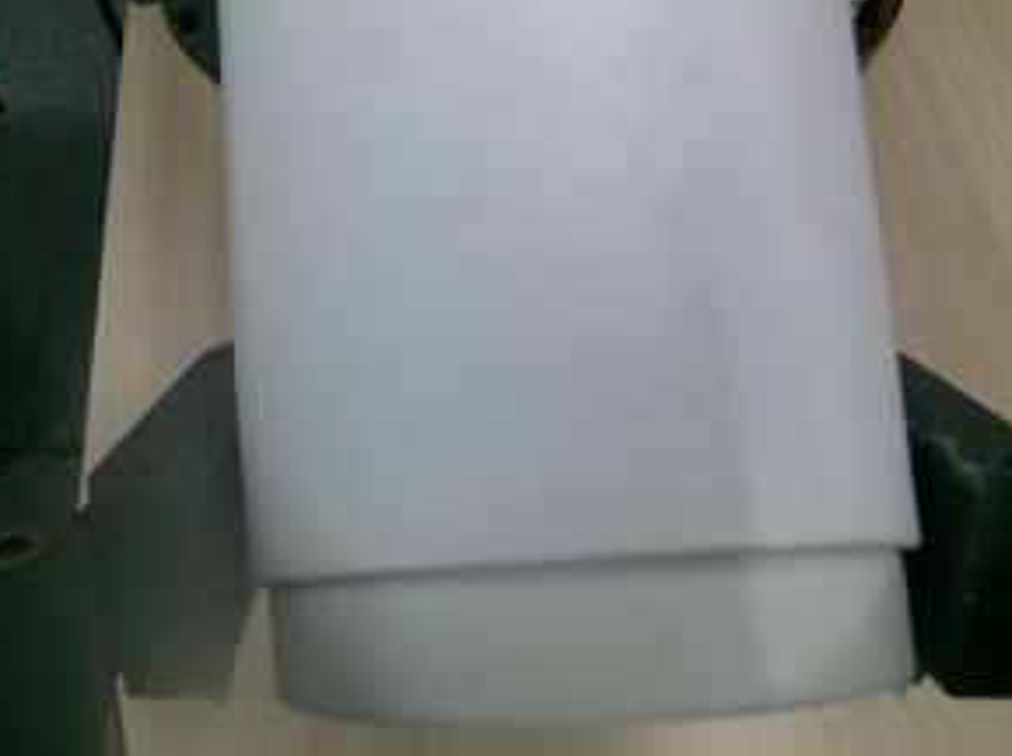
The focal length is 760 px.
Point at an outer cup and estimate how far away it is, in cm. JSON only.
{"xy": [534, 232], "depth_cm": 6.6}
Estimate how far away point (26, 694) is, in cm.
5.1
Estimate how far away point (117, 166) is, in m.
0.276
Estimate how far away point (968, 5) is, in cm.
27.3
